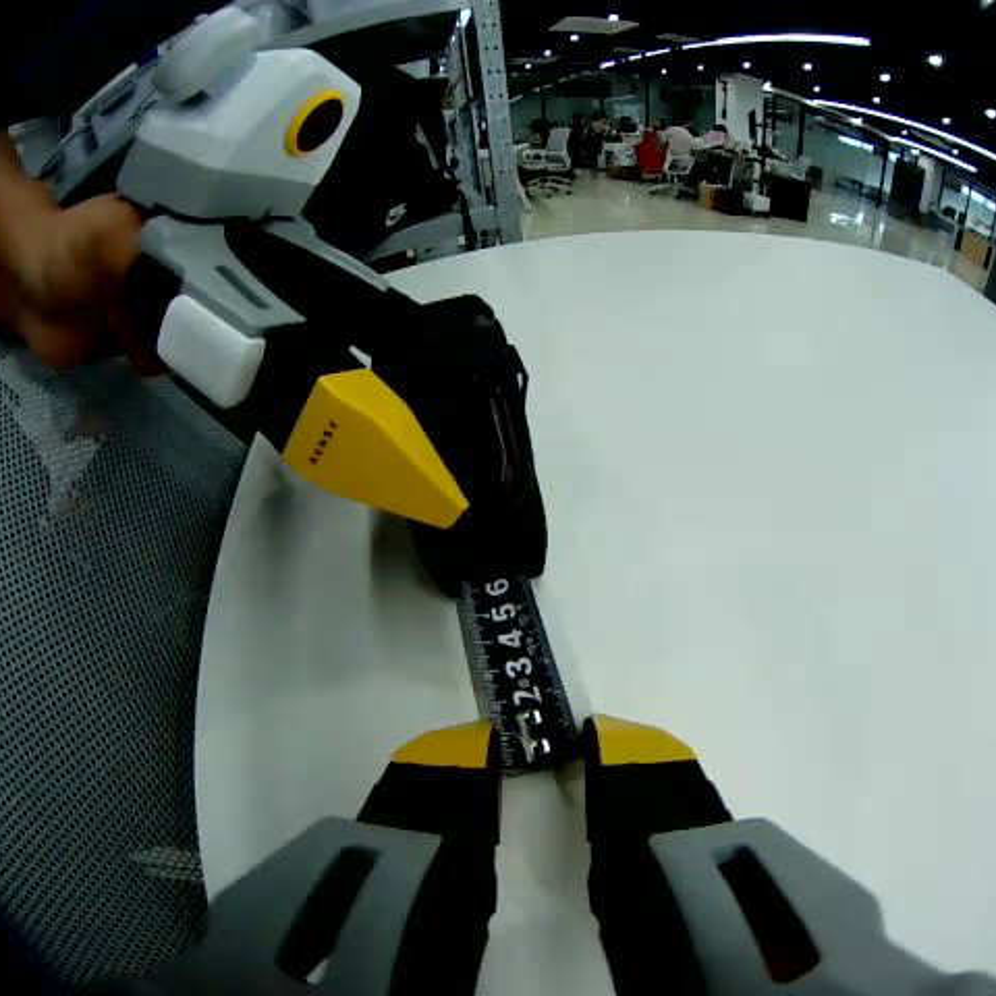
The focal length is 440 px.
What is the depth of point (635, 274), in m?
0.346
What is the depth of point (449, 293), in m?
0.344
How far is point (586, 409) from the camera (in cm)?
22.0
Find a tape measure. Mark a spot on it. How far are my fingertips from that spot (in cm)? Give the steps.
Where the fingertips would meet: pixel (560, 714), depth ≈ 12.5 cm
Tape measure: pixel (513, 669), depth ≈ 12.6 cm
Forward = object depth - fingertip depth = 12.6 - 12.5 = 0.1 cm
Right of the fingertips ≈ -1.4 cm
Down from the fingertips ≈ -1.5 cm
Distance = √(forward² + right² + down²) = √(0.1² + (-1.4)² + (-1.5)²) = 2.1 cm
